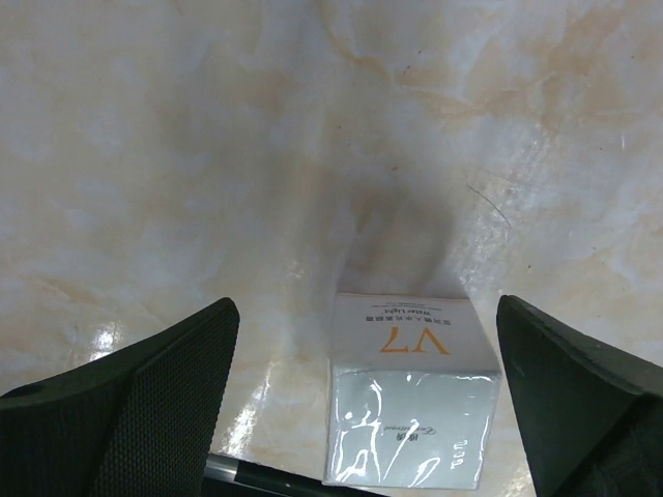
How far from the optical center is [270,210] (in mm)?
173

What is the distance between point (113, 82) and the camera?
0.516 ft

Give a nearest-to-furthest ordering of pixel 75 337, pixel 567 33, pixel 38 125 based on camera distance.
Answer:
pixel 567 33 < pixel 38 125 < pixel 75 337

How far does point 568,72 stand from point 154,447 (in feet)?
0.542

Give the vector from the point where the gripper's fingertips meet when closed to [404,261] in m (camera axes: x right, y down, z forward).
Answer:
(0.018, -0.014, 0.030)

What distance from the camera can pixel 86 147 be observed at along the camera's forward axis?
0.166m

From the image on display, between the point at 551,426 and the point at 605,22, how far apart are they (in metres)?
0.131

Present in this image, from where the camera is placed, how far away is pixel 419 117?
15.7cm

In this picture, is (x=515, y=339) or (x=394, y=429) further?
(x=394, y=429)

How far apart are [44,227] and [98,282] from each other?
0.028m

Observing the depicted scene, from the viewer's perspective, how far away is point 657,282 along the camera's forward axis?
0.582 feet

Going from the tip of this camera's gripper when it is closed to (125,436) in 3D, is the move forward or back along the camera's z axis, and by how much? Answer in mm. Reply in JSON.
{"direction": "back", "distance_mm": 66}

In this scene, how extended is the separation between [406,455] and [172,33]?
163 mm

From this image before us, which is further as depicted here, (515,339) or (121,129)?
(121,129)

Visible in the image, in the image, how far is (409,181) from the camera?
16.6 centimetres

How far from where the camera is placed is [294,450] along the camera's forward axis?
22.0cm

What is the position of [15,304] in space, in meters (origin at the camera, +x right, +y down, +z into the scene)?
(-0.130, 0.023, 0.193)

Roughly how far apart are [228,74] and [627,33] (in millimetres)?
136

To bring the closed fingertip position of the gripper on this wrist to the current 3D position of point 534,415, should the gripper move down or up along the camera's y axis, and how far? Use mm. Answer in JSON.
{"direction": "down", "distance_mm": 24}

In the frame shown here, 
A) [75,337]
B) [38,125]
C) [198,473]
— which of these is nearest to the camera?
[198,473]

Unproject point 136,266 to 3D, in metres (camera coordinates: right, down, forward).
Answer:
(-0.077, 0.007, 0.184)

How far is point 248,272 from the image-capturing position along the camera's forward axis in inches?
7.22

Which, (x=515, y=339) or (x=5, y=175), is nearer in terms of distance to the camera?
(x=515, y=339)

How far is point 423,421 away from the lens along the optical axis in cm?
14.9

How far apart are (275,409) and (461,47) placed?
17.1cm

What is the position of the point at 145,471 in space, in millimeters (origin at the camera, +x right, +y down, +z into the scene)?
(-36, 44, 90)

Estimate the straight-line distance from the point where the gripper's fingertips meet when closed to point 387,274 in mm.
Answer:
36
